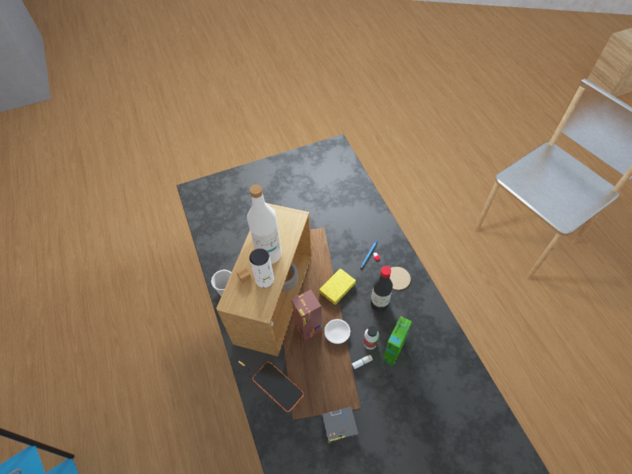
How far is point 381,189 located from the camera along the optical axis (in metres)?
2.89

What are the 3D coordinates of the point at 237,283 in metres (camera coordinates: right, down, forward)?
(-0.225, 0.132, 1.351)

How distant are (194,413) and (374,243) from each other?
1.21 metres

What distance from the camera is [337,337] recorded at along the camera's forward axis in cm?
152.6

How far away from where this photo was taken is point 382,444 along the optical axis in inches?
53.27

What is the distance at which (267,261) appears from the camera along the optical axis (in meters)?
1.24

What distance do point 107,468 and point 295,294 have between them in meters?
1.26

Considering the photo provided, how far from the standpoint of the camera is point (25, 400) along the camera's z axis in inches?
88.31

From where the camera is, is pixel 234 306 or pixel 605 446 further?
pixel 605 446

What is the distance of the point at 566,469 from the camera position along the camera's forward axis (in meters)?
2.02

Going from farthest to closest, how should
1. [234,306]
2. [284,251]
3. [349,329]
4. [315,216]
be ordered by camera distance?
1. [315,216]
2. [349,329]
3. [284,251]
4. [234,306]

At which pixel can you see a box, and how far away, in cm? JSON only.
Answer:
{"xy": [340, 425], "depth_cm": 135.7}

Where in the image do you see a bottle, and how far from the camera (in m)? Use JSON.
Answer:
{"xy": [381, 291], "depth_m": 1.457}

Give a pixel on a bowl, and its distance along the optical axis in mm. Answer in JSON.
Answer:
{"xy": [337, 331], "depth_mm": 1538}

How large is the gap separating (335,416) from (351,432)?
2.43 inches

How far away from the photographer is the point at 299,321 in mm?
1428

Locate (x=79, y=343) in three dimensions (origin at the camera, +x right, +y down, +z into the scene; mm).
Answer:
(-1198, 538, 2393)

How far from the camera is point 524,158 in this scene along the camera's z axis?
2388mm

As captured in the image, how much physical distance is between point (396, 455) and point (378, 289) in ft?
1.55

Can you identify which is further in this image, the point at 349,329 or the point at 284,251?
the point at 349,329
